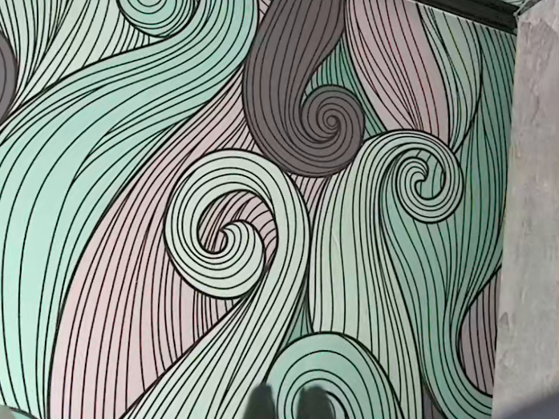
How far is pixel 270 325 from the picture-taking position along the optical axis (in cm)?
64.2

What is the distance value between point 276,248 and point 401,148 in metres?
0.207

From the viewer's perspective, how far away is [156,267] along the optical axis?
61.7 cm

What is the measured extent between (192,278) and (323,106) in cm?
25.5

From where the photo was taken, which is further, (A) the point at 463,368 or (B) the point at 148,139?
(A) the point at 463,368

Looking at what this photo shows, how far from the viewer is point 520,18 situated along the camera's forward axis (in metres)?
0.698

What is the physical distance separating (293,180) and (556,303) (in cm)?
30.3

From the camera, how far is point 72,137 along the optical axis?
608 millimetres

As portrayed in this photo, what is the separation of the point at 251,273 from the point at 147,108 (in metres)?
0.217

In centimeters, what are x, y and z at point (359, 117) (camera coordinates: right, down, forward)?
(10.6, -11.5, 69.5)

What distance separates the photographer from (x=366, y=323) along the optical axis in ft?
2.195

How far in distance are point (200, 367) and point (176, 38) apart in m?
0.356

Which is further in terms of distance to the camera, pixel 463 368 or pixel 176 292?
pixel 463 368

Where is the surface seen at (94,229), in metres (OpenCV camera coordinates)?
(-0.202, 0.017, 0.605)

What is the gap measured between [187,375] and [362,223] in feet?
0.851

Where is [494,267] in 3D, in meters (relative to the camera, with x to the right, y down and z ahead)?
(0.279, 0.064, 0.723)

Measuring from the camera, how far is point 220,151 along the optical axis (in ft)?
2.124

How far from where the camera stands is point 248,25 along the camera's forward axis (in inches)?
26.40

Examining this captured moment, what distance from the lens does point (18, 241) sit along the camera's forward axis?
1.924 feet

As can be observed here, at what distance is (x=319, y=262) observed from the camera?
664 millimetres
